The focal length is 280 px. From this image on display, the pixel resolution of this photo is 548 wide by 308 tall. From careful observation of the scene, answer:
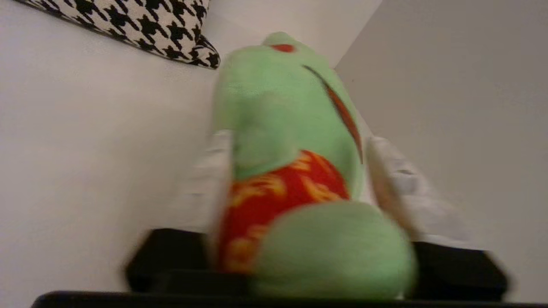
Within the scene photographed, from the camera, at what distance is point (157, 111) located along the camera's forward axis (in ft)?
0.73

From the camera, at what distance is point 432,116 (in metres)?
0.32

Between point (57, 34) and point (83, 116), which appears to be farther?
point (57, 34)

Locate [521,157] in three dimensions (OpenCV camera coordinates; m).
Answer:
(0.211, 0.002, 0.234)

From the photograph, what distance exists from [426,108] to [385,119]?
0.206 feet

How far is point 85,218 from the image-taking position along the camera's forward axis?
6.09 inches

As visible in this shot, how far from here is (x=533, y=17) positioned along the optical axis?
0.831 feet

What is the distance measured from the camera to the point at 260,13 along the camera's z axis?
0.38 metres

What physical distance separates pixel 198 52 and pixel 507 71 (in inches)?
11.90

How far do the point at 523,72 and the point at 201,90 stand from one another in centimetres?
29.9

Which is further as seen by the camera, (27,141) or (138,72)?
(138,72)

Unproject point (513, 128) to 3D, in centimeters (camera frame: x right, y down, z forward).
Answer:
(21.3, -2.4, 24.4)

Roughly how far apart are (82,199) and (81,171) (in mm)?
16

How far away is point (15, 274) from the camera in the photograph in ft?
0.43

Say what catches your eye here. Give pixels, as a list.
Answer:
- frog (291, 119)

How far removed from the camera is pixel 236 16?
1.233 ft

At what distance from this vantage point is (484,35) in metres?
0.29

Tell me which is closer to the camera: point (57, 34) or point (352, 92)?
point (57, 34)
